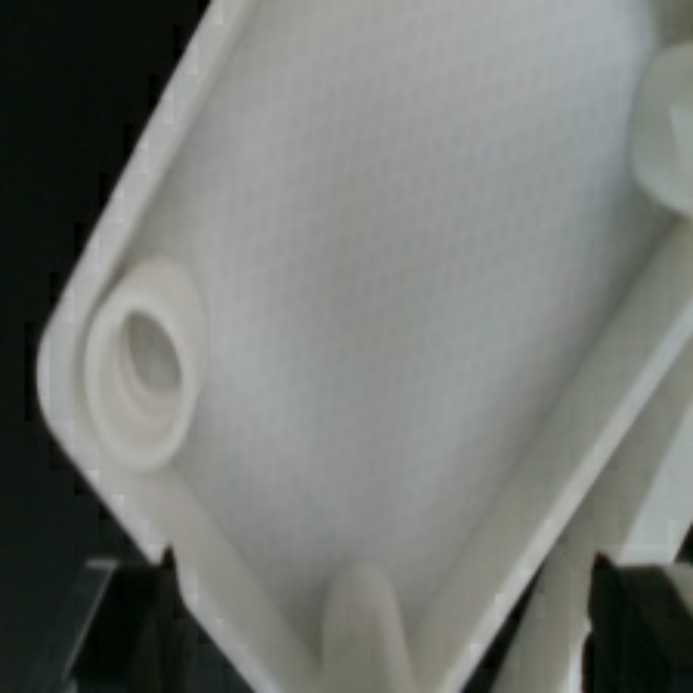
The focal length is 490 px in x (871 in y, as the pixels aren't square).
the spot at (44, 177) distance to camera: 17 centimetres.
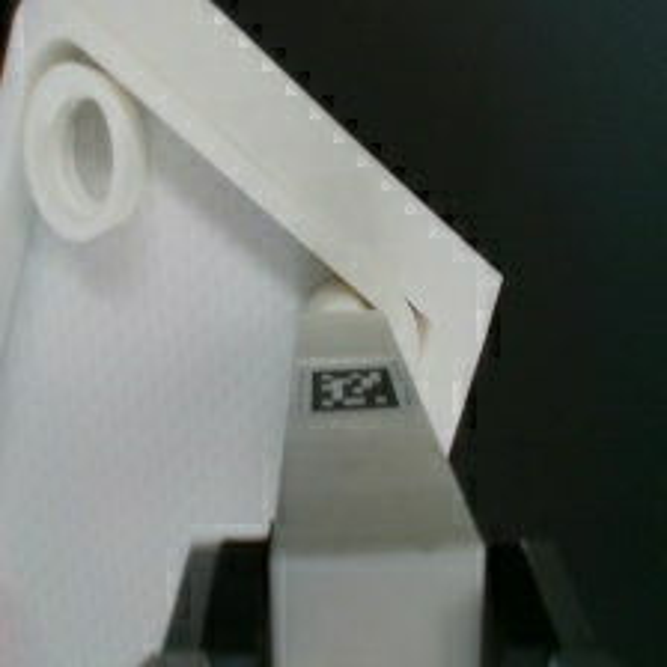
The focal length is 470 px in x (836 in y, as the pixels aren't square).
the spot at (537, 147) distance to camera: 20 centimetres.
